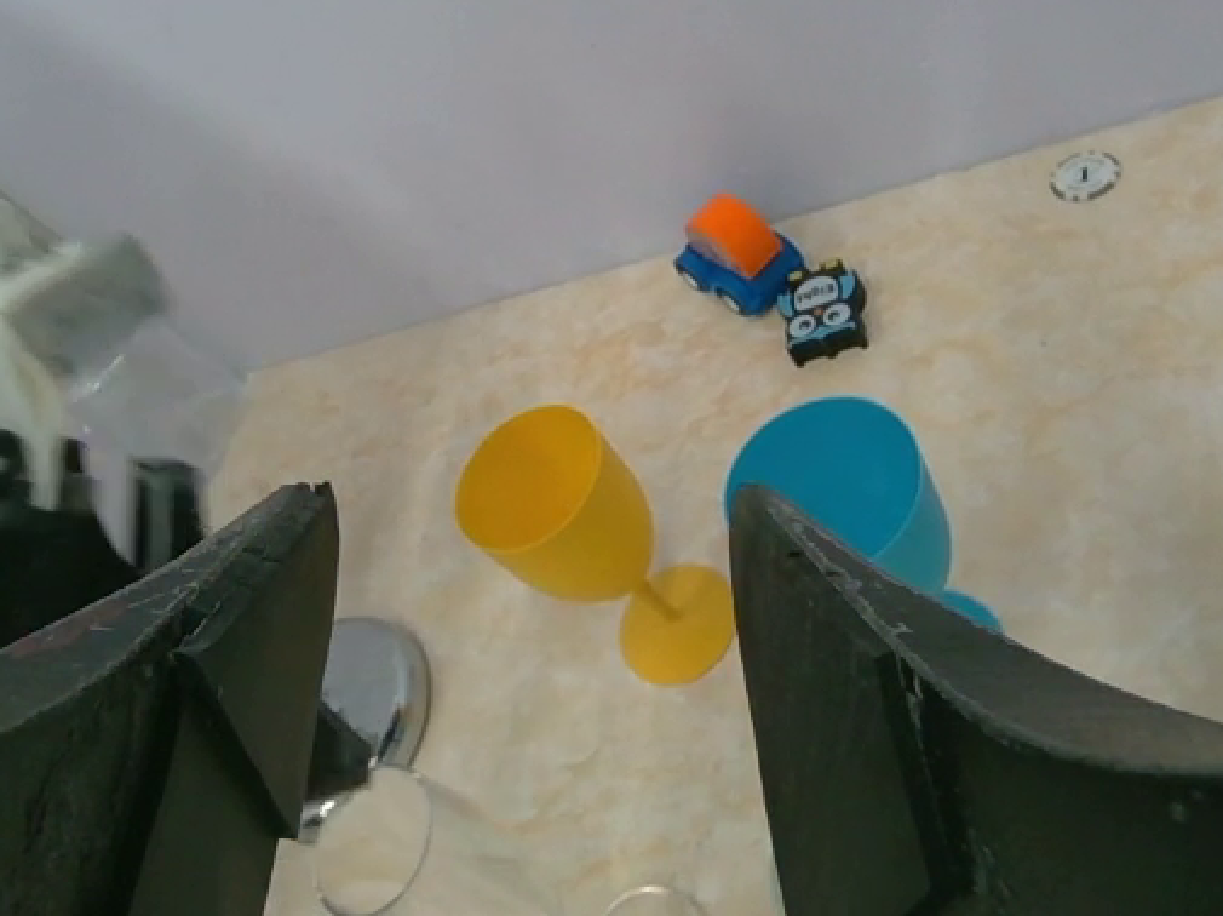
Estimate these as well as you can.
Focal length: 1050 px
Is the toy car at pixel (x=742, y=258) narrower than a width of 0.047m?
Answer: no
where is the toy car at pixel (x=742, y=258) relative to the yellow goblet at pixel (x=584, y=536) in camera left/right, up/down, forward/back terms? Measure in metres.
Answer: right 0.110 / up 0.149 / forward 0.208
